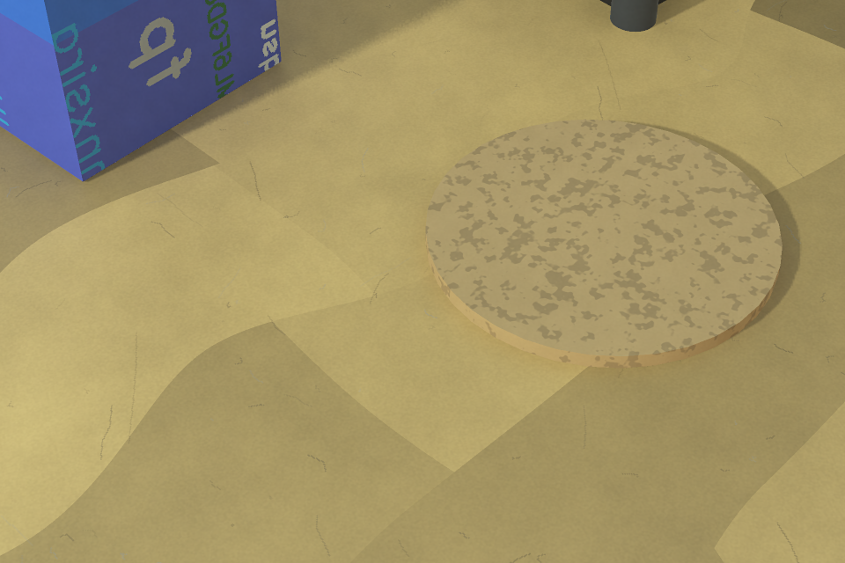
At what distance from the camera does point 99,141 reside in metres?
0.386

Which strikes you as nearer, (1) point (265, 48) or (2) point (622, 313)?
(2) point (622, 313)

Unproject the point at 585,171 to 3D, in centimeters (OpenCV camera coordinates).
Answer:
(4.3, -2.9, 38.6)

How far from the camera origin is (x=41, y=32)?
14.14 inches

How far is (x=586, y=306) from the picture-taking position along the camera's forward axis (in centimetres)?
34.9

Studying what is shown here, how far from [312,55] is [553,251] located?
0.111 meters

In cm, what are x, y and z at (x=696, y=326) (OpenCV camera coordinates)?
(6.5, 1.1, 34.4)

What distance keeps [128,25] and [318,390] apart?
11.2 cm

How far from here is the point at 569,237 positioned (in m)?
0.367

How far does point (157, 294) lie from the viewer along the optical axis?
0.358 meters

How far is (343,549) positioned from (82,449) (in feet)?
0.213

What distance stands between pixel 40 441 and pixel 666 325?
146mm

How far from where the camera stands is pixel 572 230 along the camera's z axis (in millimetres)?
369

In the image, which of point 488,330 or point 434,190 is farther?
point 434,190

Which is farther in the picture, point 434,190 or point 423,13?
point 423,13

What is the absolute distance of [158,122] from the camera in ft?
1.313

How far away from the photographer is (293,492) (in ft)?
1.030
